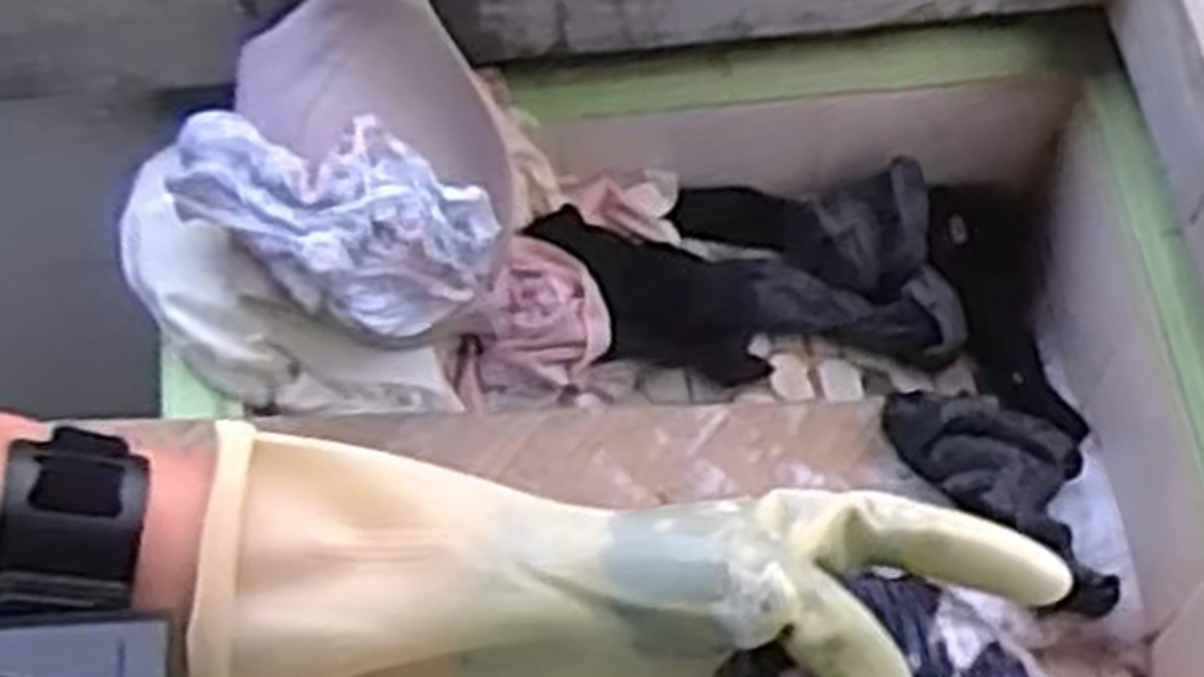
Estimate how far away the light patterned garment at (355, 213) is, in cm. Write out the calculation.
Opposite edges: (186, 120), (474, 303)
True span ≈ 16.4 cm
Span in pixels = √((474 - 186)² + (303 - 120)²) = 341 px
Focal length ≈ 1510 px
Distance from the camera = focal length · true span / span in pixels = 1510 · 16.4 / 341 = 72.6 cm
